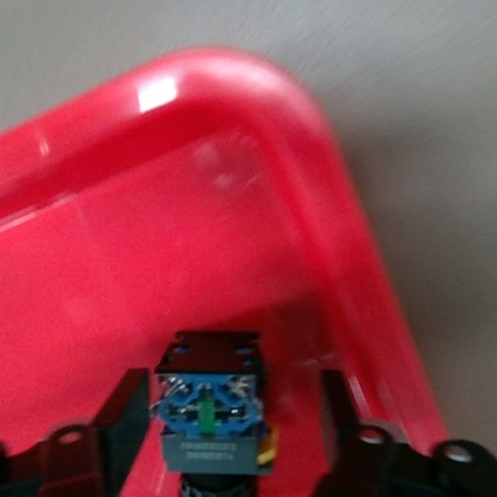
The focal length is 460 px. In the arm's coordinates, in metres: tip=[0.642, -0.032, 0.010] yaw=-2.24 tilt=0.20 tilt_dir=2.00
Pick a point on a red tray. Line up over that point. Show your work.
Red tray: at (56, 284)
Going straight down, the gripper lands at: (233, 391)
Gap right in the picture ≈ -0.069 m
Gap up in the picture ≈ 0.033 m
Picture right, in the arm's axes = (cos(yaw), sin(yaw)) = (cos(-2.24), sin(-2.24)) = (-0.620, -0.784)
Picture up, in the arm's axes = (-sin(yaw), cos(yaw)) = (0.784, -0.620)
Move = gap right · picture right + gap up · picture up = -0.069 · (-0.620, -0.784) + 0.033 · (0.784, -0.620) = (0.069, 0.034) m
Target = tip + move = (0.642, -0.032) + (0.069, 0.034) = (0.711, 0.002) m
Length of the move = √(0.069² + 0.034²) = 0.077 m
Lined up before the move (within 0.02 m)? 0.077 ≥ 0.02, so no
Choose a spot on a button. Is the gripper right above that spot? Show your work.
Button: at (209, 403)
Going straight down, the gripper lands at: (233, 391)
Gap right in the picture ≈ -0.005 m
Gap up in the picture ≈ 0.006 m (as if seen from straight overhead; perspective puts the point's pixel below the landing spot)
Picture right, in the arm's axes = (cos(yaw), sin(yaw)) = (cos(-2.24), sin(-2.24)) = (-0.620, -0.784)
Picture up, in the arm's axes = (-sin(yaw), cos(yaw)) = (0.784, -0.620)
Move = gap right · picture right + gap up · picture up = -0.005 · (-0.620, -0.784) + 0.006 · (0.784, -0.620) = (0.008, 0.000) m
Target = tip + move = (0.642, -0.032) + (0.008, 0.000) = (0.650, -0.032) m
Length of the move = √(0.008² + 0.000²) = 0.008 m
Lined up (within 0.02 m)? 0.008 < 0.02, so yes
